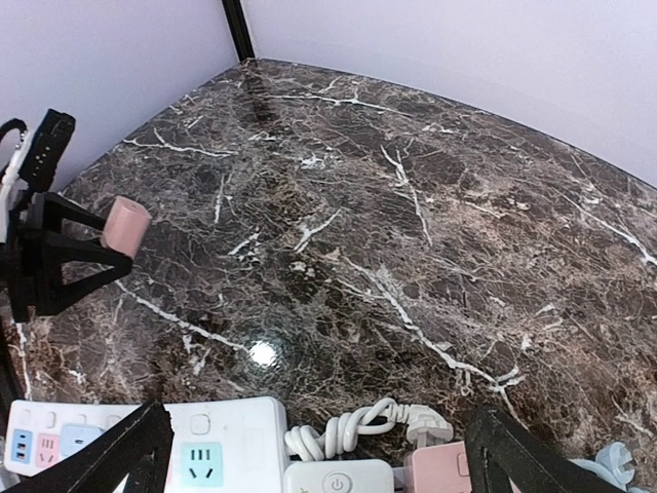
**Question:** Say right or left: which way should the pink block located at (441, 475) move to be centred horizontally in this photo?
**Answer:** left

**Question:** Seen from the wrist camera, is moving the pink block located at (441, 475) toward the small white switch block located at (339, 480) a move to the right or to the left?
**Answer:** left

